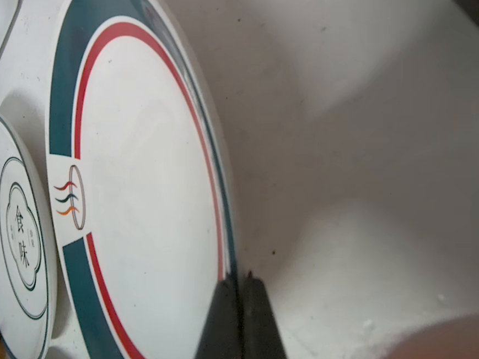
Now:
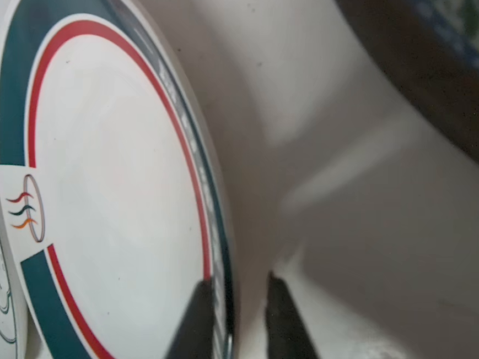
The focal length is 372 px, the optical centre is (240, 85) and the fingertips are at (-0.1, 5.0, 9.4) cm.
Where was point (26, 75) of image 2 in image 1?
[75, 71]
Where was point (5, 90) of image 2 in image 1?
[56, 85]
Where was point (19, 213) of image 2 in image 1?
[63, 201]
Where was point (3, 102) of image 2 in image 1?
[54, 95]
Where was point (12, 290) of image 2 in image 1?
[42, 268]
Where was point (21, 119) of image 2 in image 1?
[69, 113]
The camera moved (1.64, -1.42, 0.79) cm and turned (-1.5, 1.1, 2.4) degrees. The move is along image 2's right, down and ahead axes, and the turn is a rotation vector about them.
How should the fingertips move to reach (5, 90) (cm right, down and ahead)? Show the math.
Same point in image 1: (56, 85)
Lens distortion: small
With the camera's turn undone = (56, 85) rotated by (1.5, -1.1, -2.4) degrees = (47, 83)
Disparity in x = 47 − 5 = 42 px
Pixels from centre = 47 − 240 = -193 px
Depth = (focal length × move right − pixels from centre × move ahead) / disparity = (372 × 1.64 − (-193) × 0.79) / 42 = (610.08 − (-152.47)) / 42 = 762.55 / 42 = 18.2 cm
Right of the camera = (x − centre x) × depth / focal length = (5 − 240) × 18.2 / 372 = -11.5 cm
Down from the camera = (y − centre y) × depth / focal length = (90 − 85) × 18.2 / 372 = 0.2 cm
Offset = (right, down, depth) − fingertips = (-11.5, 0.2, 18.2) − (-0.1, 5.0, 9.4) = (-11.4, -4.8, 8.8) cm
Is that point where the fingertips would close? no
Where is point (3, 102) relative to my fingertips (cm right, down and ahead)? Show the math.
Same point in image 1: (54, 95)
Lens distortion: small
With the camera's turn undone = (54, 95) rotated by (1.5, -1.1, -2.4) degrees = (45, 93)
Disparity in x = 45 − 3 = 42 px
Pixels from centre = 45 − 240 = -195 px
Depth = (focal length × move right − pixels from centre × move ahead) / disparity = (372 × 1.64 − (-195) × 0.79) / 42 = (610.08 − (-154.05)) / 42 = 764.13 / 42 = 18.2 cm
Right of the camera = (x − centre x) × depth / focal length = (3 − 240) × 18.2 / 372 = -11.6 cm
Down from the camera = (y − centre y) × depth / focal length = (102 − 85) × 18.2 / 372 = 0.8 cm
Offset = (right, down, depth) − fingertips = (-11.6, 0.8, 18.2) − (-0.1, 5.0, 9.4) = (-11.5, -4.2, 8.8) cm
Is that point where the fingertips would close? no
